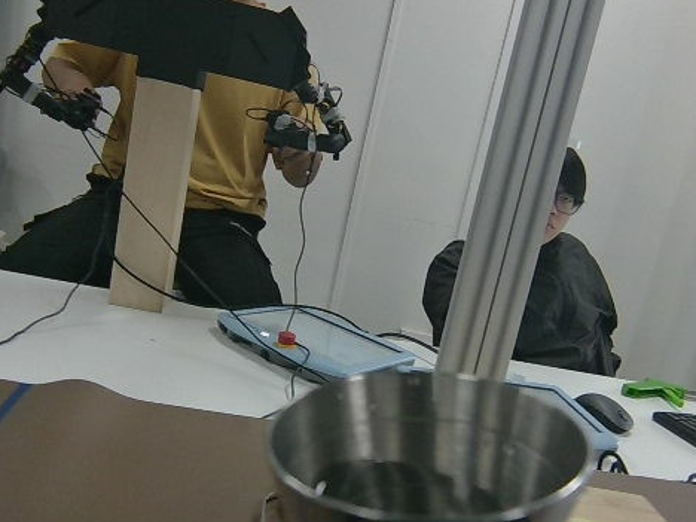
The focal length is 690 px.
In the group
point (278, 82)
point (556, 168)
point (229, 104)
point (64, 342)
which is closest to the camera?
point (556, 168)

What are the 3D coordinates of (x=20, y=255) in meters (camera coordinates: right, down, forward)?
(-0.661, -0.012, 1.404)

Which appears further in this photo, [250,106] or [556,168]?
[250,106]

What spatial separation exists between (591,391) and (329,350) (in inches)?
21.28

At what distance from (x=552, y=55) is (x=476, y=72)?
202.3 cm

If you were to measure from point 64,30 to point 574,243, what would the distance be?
1202 millimetres

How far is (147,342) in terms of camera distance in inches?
42.60

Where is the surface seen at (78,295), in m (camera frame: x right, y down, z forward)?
(-0.481, 0.061, 1.237)

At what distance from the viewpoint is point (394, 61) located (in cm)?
247.6

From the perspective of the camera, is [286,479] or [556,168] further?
[556,168]

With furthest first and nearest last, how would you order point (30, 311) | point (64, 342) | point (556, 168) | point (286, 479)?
point (30, 311) → point (64, 342) → point (556, 168) → point (286, 479)

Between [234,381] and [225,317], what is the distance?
0.216 metres

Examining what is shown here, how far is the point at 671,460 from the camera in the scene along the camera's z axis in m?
1.056

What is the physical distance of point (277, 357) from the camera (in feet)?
3.568

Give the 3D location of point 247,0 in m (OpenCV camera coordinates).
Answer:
(-0.201, -0.522, 1.408)

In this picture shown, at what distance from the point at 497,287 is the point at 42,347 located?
0.674 metres

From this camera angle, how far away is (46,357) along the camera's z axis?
0.946 metres

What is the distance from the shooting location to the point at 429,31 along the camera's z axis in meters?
2.472

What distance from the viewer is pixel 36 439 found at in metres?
0.534

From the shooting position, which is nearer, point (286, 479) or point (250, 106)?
point (286, 479)

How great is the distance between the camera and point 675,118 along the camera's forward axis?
8.731 ft

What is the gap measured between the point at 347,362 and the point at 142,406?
503 millimetres

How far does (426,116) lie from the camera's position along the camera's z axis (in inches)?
99.72
